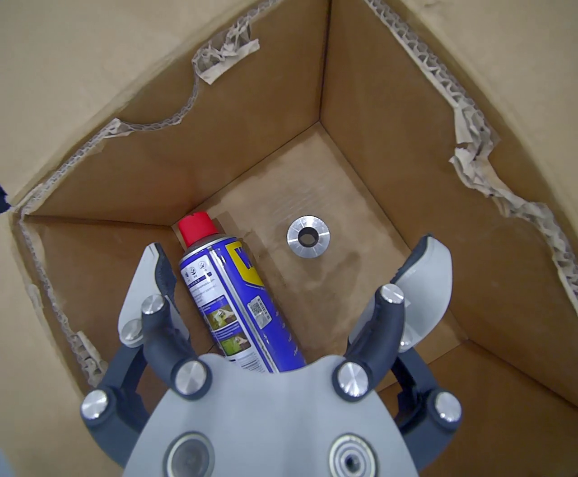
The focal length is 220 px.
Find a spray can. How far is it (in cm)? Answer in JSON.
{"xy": [234, 297], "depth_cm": 18.5}
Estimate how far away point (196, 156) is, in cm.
17.3
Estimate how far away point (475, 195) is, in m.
0.104
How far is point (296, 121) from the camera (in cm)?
21.5
